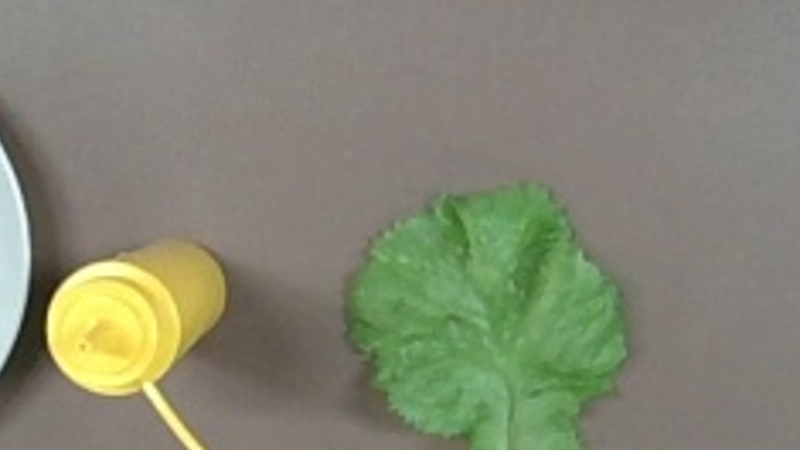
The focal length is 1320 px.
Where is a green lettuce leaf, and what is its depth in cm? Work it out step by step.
Pixel: (485, 322)
Edges: (400, 414), (617, 292)
Span in pixels = √((617 - 400)² + (414 - 292)²) = 249 px
Physical span ≈ 11.0 cm
Depth = focal length · physical span / span in pixels = 1320 · 11.0 / 249 = 58.3 cm
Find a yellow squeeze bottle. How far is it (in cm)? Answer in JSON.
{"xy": [131, 311], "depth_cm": 45.2}
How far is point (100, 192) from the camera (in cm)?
60.0
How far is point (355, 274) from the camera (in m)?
0.601
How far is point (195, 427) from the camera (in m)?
0.613
